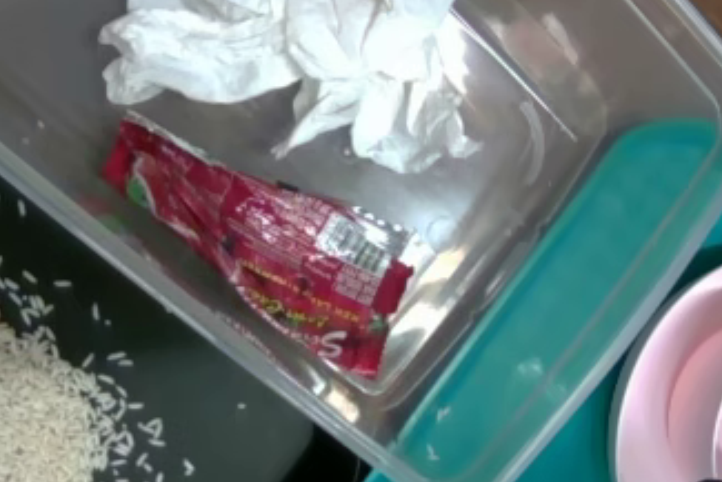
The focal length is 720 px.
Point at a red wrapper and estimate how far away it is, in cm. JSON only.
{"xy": [305, 258], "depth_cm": 30.5}
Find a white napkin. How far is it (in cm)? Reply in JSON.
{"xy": [285, 3], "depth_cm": 26.1}
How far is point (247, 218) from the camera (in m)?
0.29
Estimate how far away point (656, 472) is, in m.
0.35
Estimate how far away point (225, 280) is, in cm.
28.9
